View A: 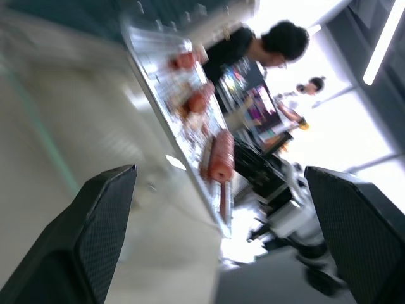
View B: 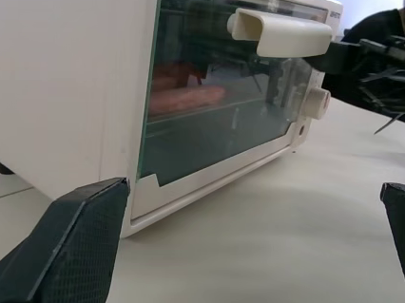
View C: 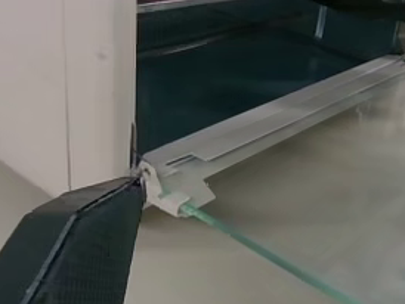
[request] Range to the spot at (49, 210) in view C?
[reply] About 0.082 meters.
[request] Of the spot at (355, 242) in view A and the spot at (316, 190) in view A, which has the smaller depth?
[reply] The spot at (355, 242) in view A.
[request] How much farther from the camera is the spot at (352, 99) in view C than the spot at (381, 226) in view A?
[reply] 0.238 meters.
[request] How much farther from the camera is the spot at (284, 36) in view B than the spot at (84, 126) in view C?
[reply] 0.034 meters.
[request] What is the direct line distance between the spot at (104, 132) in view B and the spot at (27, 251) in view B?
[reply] About 0.156 meters.
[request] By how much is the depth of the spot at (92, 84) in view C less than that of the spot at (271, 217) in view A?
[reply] 0.082 meters.
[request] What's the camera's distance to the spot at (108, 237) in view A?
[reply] About 0.073 meters.
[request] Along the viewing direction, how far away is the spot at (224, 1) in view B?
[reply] About 0.229 meters.
